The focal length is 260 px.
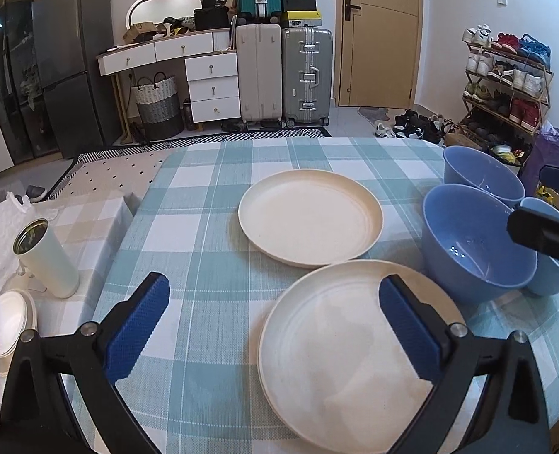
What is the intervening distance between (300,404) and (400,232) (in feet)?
1.069

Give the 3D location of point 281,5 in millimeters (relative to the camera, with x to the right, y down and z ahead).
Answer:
(39, -1912, 1561)

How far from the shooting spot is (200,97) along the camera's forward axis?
6.429 feet

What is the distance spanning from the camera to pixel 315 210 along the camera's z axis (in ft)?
1.486

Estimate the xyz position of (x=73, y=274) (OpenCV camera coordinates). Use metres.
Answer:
(-0.441, 0.119, 0.405)

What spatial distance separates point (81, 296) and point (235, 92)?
2070mm

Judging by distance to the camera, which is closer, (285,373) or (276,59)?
(285,373)

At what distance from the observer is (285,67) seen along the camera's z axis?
1862mm

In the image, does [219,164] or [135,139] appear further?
[135,139]

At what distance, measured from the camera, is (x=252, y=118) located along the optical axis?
7.140ft

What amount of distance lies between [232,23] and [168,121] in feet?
3.617

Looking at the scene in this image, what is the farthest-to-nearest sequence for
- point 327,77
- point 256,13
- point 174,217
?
point 327,77
point 256,13
point 174,217

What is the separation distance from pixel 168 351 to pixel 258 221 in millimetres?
257

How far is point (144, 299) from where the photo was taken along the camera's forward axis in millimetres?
89

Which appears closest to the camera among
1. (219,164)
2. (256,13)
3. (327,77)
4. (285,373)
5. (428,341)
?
(428,341)

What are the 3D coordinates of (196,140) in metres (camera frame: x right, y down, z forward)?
(-0.766, -0.785, 2.120)

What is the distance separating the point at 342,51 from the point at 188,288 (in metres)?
3.014

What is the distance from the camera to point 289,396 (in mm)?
215

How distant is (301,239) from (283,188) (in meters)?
0.131

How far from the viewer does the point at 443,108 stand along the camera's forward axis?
2.297 meters

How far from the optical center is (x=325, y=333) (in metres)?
0.274

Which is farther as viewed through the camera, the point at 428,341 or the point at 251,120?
the point at 251,120

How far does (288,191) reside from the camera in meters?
0.485
